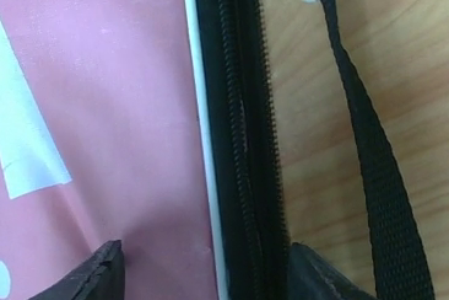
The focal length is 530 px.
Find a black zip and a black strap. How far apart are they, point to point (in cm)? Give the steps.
Black zip: at (244, 146), depth ~ 15.1 cm
Black strap: at (396, 247), depth ~ 13.9 cm
Difference in the image plane ~ 4.8 cm
Depth difference = 15.1 - 13.9 = 1.2 cm
Straight-line distance = sqrt(difference in the image plane**2 + depth difference**2) = sqrt(4.8**2 + 1.2**2) = 4.9 cm
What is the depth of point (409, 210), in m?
0.137
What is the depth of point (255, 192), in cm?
15.2
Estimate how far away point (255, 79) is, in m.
0.146
